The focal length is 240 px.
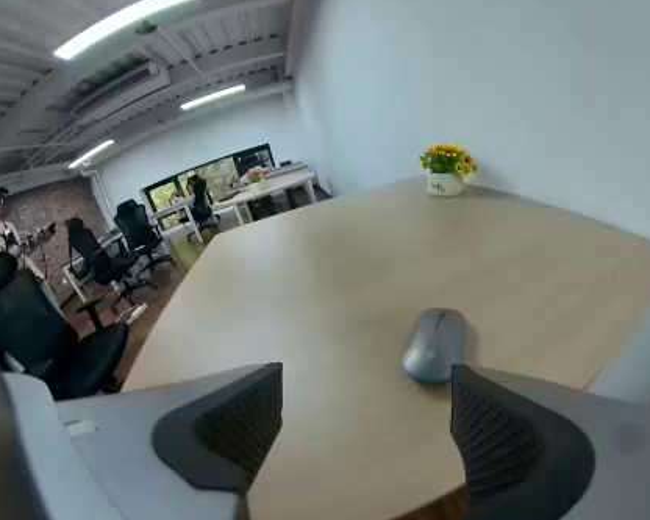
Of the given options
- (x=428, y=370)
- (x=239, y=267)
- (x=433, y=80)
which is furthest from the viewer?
(x=433, y=80)

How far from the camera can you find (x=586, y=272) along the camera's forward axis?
225 millimetres

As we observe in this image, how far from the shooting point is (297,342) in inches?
12.70

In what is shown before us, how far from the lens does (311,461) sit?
0.587 ft

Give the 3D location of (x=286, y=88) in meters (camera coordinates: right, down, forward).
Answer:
(-0.976, -3.756, 4.577)

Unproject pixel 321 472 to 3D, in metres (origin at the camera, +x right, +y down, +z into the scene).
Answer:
(-0.011, 0.184, 0.168)

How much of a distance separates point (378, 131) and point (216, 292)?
133.7 cm

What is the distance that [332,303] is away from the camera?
0.376 metres

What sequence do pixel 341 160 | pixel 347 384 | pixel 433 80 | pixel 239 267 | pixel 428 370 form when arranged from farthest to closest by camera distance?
pixel 341 160
pixel 433 80
pixel 239 267
pixel 347 384
pixel 428 370

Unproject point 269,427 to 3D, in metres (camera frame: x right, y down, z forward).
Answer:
(-0.024, 0.064, 0.082)

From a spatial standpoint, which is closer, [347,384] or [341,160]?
[347,384]

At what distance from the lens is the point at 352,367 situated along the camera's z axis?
10.20 inches

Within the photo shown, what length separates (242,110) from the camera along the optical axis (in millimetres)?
4859

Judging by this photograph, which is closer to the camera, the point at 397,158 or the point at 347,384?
the point at 347,384

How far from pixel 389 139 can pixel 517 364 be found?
1.355 meters

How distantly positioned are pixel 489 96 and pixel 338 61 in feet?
5.264

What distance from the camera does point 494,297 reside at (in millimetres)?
269

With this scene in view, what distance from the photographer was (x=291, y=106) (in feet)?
16.024

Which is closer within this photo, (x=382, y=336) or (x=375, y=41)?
(x=382, y=336)

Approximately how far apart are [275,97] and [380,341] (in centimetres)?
607.0

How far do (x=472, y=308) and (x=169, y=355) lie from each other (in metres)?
0.488

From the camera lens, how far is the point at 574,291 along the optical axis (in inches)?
8.40

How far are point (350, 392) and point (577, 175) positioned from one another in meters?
0.657
